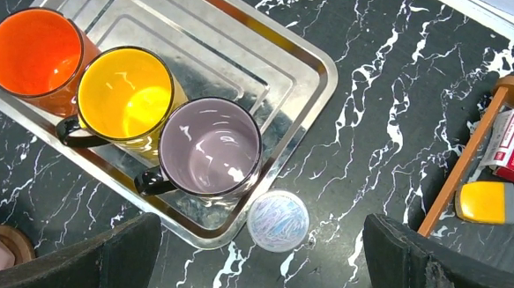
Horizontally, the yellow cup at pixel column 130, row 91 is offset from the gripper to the left.
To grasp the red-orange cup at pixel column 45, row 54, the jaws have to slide left.
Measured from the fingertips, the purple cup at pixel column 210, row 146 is twenty-four centimetres away.
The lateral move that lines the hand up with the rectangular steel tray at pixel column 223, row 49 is five centimetres left.
